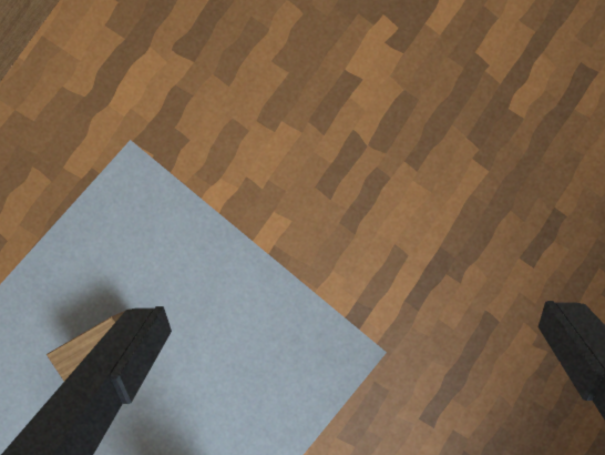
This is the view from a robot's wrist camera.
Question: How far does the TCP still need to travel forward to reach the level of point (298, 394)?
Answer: 21.0 cm.

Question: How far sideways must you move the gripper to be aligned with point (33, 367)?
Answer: Left 31.6 cm.

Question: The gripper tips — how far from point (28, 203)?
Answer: 43.5 cm.

